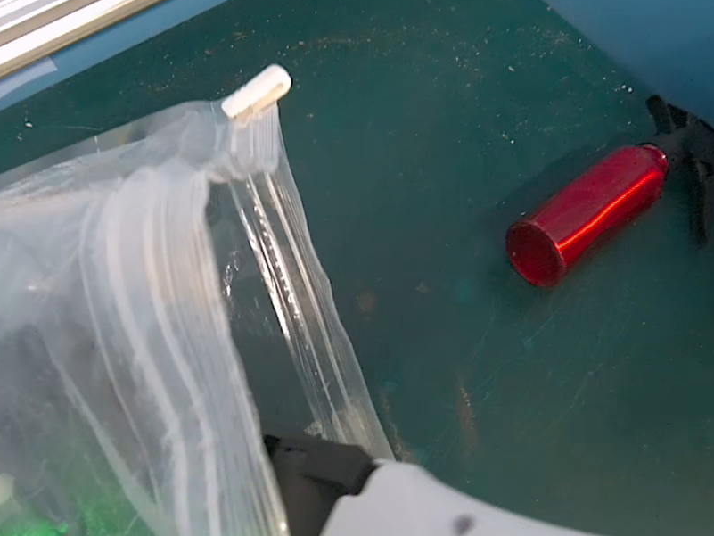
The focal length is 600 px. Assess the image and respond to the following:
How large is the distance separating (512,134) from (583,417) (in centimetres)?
20.2

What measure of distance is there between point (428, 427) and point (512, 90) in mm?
262

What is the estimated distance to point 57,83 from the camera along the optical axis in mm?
445

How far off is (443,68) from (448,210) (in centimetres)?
12.3

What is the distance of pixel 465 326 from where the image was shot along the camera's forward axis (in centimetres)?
39.7

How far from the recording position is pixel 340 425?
1.180ft

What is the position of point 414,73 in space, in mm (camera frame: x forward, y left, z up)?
(483, -43, 142)

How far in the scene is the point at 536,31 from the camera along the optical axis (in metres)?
0.514

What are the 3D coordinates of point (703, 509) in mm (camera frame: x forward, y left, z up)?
(364, -203, -135)

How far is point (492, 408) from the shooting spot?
1.233 feet

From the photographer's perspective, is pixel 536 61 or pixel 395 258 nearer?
pixel 395 258

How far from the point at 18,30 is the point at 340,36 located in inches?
9.33

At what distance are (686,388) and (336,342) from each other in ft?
0.737

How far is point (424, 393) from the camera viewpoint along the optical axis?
0.375 m

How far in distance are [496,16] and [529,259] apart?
21.6 cm

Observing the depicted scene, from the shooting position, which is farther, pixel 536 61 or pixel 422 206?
pixel 536 61

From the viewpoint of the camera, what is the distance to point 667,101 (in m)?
0.522

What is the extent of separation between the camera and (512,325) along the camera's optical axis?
1.315 feet

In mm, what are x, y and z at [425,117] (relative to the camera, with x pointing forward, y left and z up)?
(466, -50, 106)

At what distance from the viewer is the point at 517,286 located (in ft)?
1.355
